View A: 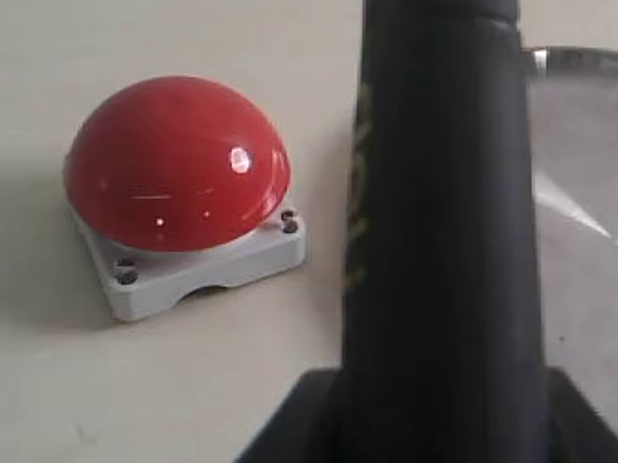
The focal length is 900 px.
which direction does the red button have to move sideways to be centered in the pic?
right
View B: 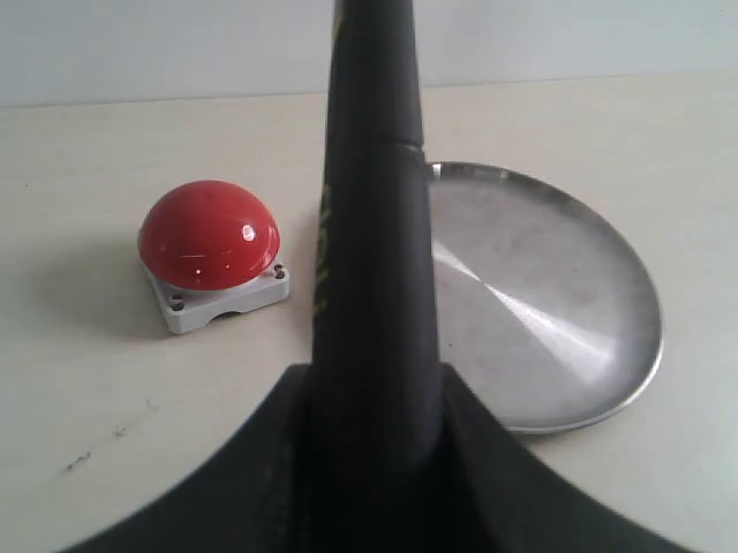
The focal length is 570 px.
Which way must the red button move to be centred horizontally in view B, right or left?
right
